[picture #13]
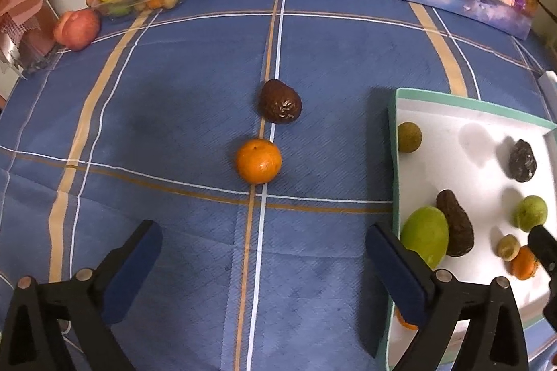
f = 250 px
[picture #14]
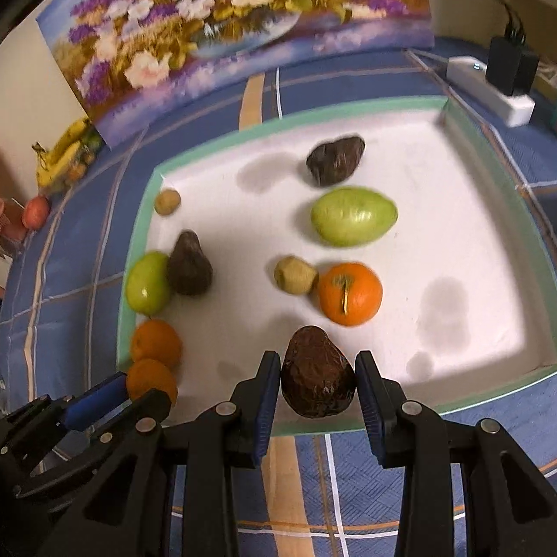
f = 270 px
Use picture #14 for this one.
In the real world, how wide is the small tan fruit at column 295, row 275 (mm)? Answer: 25
